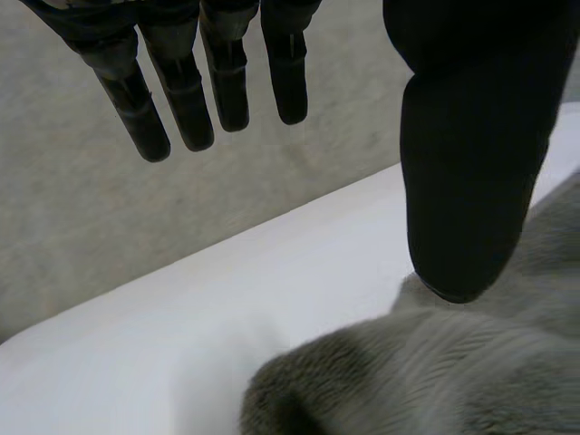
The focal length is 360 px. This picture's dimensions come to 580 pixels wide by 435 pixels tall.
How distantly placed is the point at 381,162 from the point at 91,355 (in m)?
0.639

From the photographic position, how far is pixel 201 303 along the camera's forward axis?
17.93 inches

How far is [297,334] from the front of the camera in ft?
1.067

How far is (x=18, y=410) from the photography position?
366mm

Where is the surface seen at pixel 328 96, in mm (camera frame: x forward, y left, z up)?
(715, -76, 250)

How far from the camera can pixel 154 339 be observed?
407 mm

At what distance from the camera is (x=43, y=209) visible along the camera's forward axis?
0.576m

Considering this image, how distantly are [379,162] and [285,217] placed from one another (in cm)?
25.3

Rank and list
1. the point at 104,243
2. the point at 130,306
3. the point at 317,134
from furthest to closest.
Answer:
the point at 317,134 > the point at 104,243 > the point at 130,306

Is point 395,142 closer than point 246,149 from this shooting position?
No

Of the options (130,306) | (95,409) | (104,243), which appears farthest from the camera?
(104,243)

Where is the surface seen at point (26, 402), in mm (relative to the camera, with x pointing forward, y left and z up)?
(376, 281, -194)

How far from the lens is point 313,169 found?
731mm

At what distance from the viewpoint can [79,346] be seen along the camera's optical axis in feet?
1.505

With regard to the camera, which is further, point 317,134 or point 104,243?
point 317,134

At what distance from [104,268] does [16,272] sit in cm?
13.0

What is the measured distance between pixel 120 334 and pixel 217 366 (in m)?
0.198

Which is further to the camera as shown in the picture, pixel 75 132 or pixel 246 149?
pixel 246 149

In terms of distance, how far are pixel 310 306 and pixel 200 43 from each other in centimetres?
49.9

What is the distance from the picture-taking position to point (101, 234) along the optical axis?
61.3 centimetres

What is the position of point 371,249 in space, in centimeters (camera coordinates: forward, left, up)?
(43.8, -9.9, -3.6)

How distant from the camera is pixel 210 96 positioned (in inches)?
25.00

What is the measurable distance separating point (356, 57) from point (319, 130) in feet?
0.554
